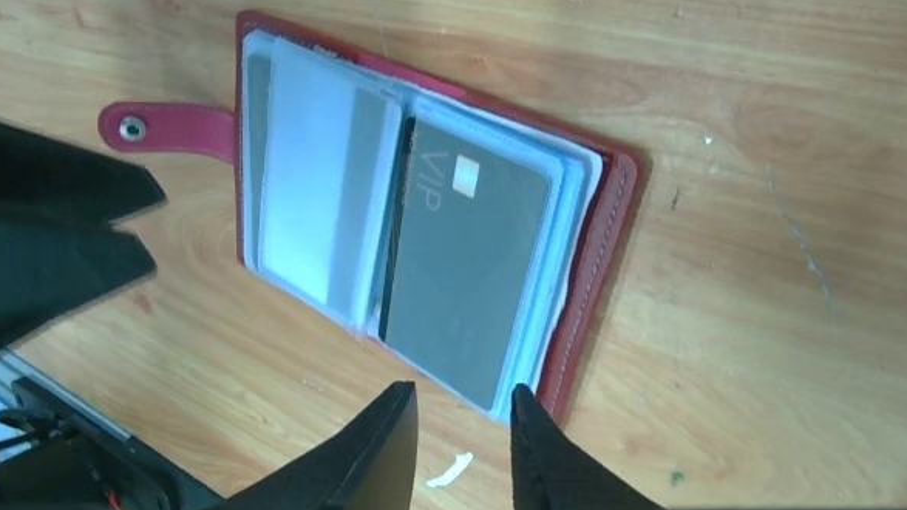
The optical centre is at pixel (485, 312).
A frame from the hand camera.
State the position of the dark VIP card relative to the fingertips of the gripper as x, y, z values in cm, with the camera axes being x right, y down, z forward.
[0.3, -5.5, 4.9]
